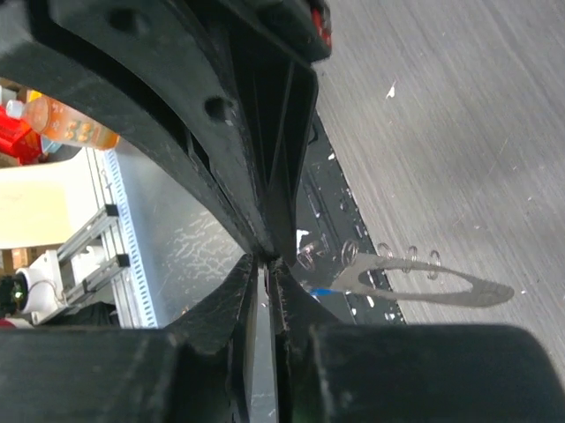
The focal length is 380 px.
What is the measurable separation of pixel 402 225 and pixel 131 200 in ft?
1.85

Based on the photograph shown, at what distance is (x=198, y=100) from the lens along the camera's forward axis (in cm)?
9.8

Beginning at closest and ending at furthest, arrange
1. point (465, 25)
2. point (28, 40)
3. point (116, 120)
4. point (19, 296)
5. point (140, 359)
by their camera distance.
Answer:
1. point (140, 359)
2. point (28, 40)
3. point (116, 120)
4. point (465, 25)
5. point (19, 296)

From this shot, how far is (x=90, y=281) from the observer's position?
0.83 metres

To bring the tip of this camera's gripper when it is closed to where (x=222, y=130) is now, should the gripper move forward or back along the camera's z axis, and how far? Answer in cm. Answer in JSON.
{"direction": "back", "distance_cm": 4.2}

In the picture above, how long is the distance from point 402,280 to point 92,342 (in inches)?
18.28

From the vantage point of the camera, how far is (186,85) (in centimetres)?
9.3

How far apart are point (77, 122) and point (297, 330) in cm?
79.6

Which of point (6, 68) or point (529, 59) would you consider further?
point (529, 59)

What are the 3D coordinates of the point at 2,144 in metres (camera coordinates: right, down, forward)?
(-1.877, -0.453, 2.476)

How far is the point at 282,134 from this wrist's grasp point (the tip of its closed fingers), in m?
0.05

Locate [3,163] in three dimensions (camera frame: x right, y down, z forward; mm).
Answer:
(-1881, -325, 2496)

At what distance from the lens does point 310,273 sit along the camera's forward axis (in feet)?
1.76

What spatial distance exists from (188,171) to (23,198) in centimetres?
180.8

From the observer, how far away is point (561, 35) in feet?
1.25

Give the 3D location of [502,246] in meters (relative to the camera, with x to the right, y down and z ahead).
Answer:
(0.231, 0.037, 0.404)

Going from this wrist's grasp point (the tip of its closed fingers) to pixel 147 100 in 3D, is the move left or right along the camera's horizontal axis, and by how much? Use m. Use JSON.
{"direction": "left", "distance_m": 0.028}

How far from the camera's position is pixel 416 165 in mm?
459

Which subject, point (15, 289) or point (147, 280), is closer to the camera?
point (147, 280)

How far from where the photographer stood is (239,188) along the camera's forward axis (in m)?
0.12

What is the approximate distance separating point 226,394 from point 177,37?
71 millimetres

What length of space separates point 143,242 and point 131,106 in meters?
0.71

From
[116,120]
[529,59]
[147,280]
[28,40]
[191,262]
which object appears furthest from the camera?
[147,280]

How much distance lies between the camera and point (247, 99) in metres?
0.13

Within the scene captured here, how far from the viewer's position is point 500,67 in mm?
411

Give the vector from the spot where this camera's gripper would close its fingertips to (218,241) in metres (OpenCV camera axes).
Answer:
(-0.099, 0.031, 0.488)

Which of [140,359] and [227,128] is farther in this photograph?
[227,128]
